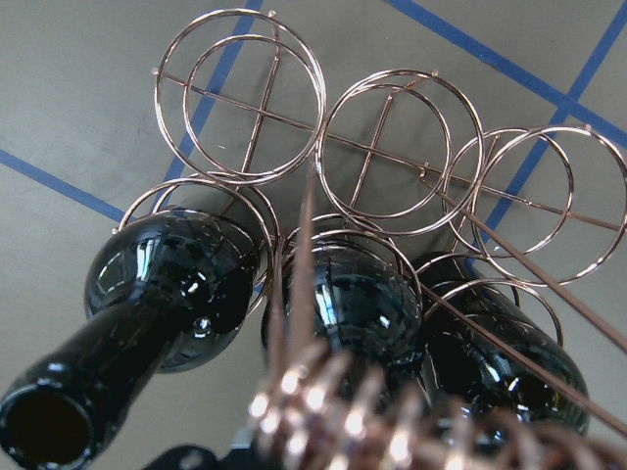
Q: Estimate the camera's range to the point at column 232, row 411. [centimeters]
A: 39cm.
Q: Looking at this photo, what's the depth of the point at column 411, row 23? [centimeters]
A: 33cm.
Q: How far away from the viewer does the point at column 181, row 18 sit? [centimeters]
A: 32cm.
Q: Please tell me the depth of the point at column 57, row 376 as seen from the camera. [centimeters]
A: 11cm.
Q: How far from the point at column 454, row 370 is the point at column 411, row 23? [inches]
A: 9in.
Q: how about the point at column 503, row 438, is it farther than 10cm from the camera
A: Yes.
